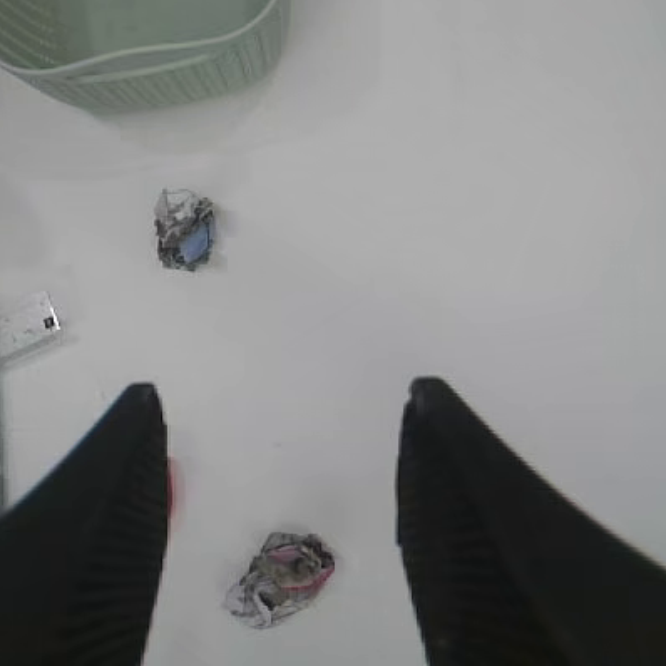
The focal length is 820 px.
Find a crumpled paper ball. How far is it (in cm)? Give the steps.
Location: (281, 581)
Edge pixels: (249, 625), (314, 536)
Span in pixels = sqrt((314 - 249)**2 + (625 - 536)**2) = 110 px
Actual span ~ 5.1 cm
Distance = focal length * actual span / span in pixels = 820 * 5.1 / 110 = 38.0 cm
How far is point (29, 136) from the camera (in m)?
0.465
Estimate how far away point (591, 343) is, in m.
0.404
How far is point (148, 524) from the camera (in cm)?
10.5
